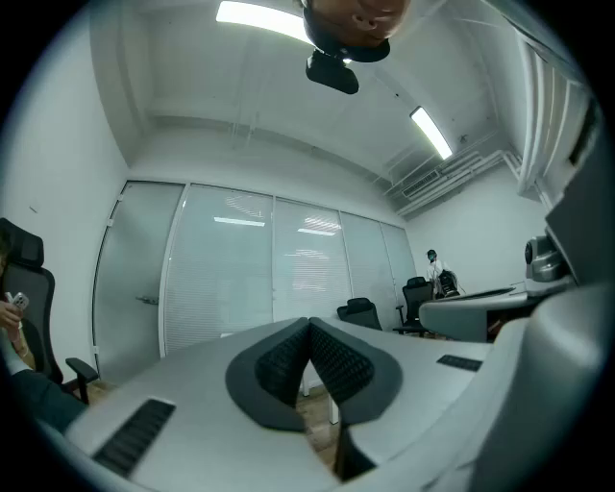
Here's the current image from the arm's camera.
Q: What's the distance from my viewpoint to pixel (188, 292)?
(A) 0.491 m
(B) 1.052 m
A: B
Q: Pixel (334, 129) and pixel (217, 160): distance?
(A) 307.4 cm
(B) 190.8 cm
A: B
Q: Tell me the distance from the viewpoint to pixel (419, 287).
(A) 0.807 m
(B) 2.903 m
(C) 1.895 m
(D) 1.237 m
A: C
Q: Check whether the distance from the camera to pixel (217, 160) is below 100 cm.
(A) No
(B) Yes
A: A
